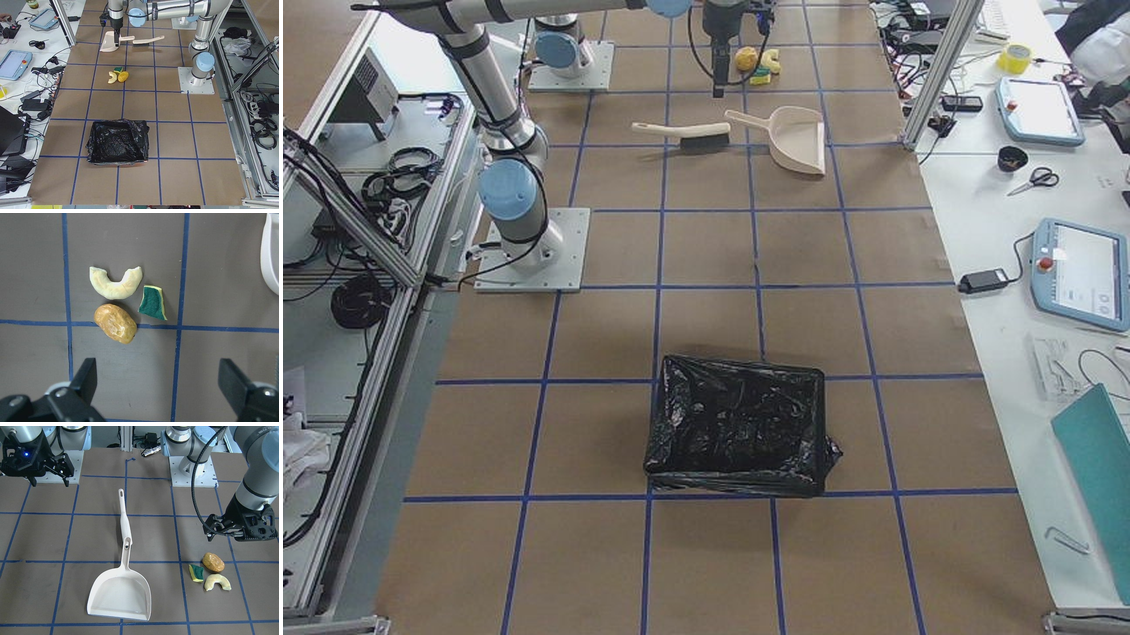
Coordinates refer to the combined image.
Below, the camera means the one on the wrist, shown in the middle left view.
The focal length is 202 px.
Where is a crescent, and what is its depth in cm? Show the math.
Location: (115, 285)
Edges: (91, 283), (139, 282)
Span in pixels = √((139 − 91)² + (283 − 282)²) = 48 px
Actual span ≈ 9.5 cm
Depth = focal length × actual span ÷ span in pixels = 202 × 9.5 ÷ 48 = 40.0 cm
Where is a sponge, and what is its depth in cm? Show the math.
Location: (152, 301)
Edges: (152, 317), (159, 287)
Span in pixels = √((159 − 152)² + (317 − 287)²) = 31 px
Actual span ≈ 6.0 cm
Depth = focal length × actual span ÷ span in pixels = 202 × 6.0 ÷ 31 = 39.1 cm
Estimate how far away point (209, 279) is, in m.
0.408
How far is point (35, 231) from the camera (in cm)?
41.2
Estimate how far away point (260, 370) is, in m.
0.430
